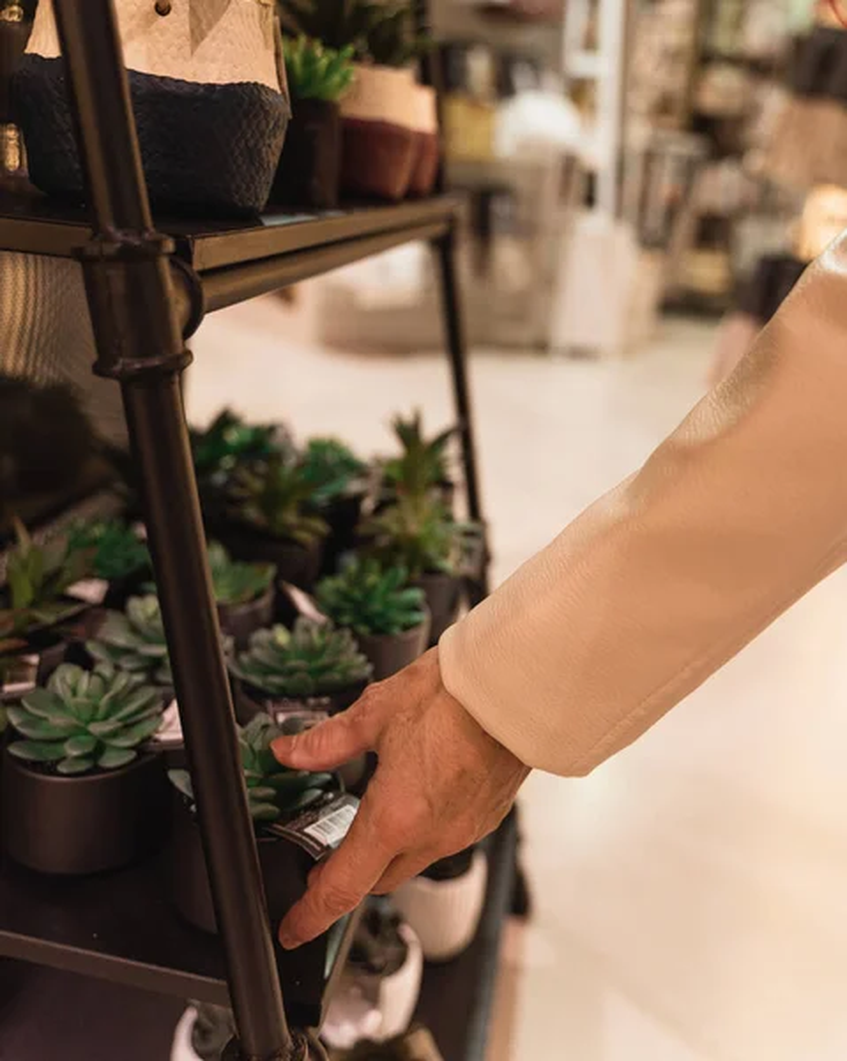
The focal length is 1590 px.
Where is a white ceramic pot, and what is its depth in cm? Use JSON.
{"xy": [444, 909], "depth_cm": 125.0}
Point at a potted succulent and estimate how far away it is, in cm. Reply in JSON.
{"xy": [264, 812], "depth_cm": 80.7}
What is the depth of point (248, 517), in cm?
126.2
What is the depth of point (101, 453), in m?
1.33
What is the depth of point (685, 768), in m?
1.84
